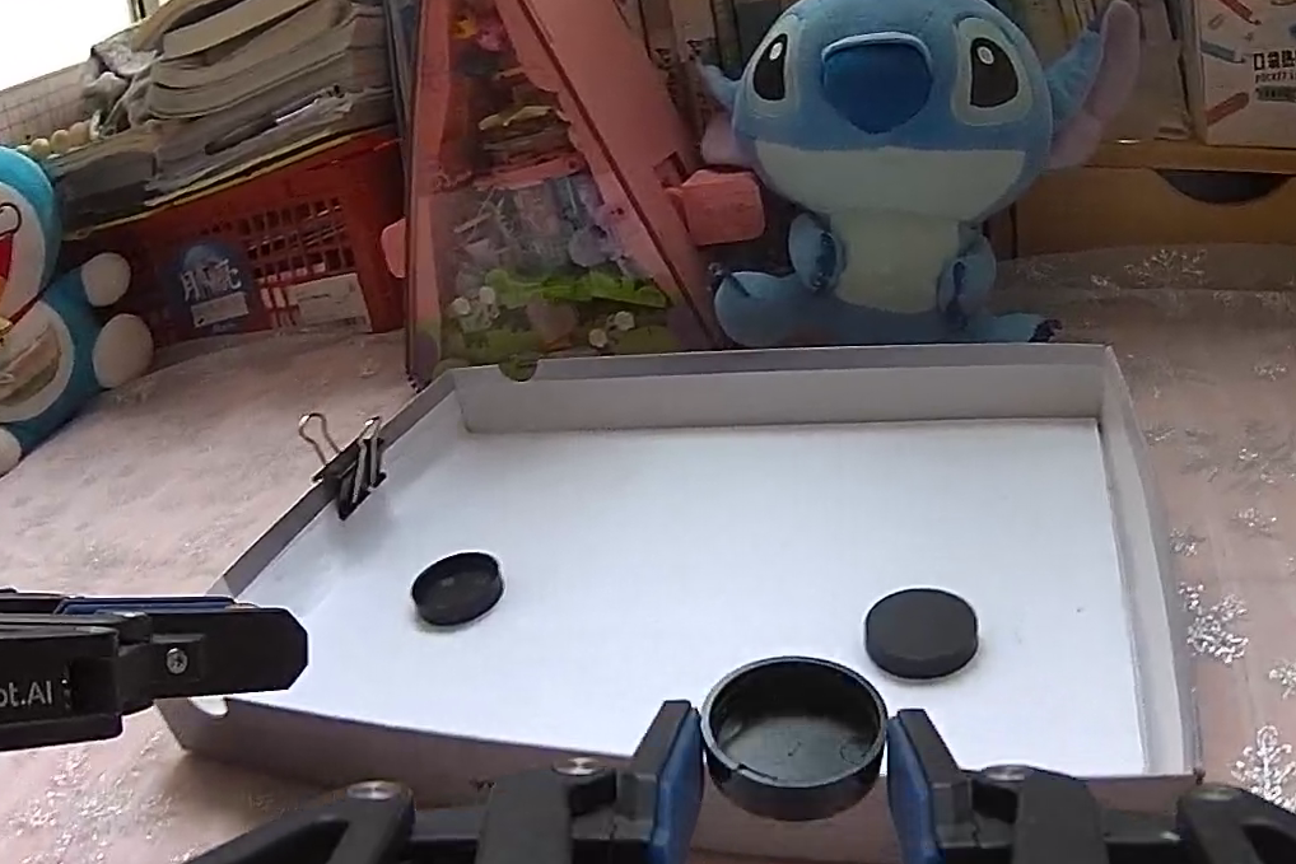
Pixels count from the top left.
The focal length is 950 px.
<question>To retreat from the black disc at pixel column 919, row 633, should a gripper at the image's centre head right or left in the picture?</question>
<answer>Left</answer>
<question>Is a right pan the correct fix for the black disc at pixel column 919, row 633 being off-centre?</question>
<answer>Yes</answer>
